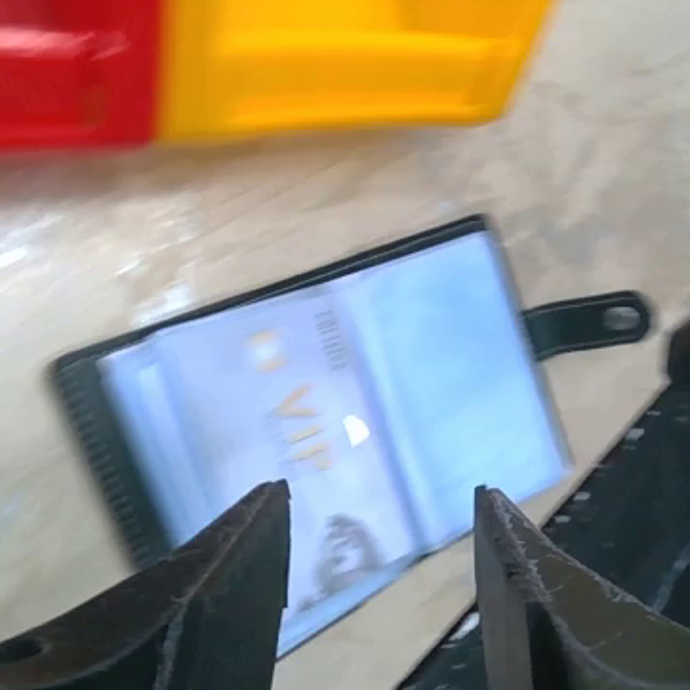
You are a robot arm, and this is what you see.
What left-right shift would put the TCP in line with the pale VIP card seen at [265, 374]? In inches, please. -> Roughly 1.4 in left for the pale VIP card seen at [265, 374].
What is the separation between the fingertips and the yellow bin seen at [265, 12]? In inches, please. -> Around 6.6 in to the yellow bin.
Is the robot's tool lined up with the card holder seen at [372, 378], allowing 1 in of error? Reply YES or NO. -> NO.
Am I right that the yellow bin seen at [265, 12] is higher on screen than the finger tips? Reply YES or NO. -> YES.
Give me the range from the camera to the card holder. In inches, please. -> 9.4 in, roughly.
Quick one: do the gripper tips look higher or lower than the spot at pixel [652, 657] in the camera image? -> The gripper tips are higher in the camera image.
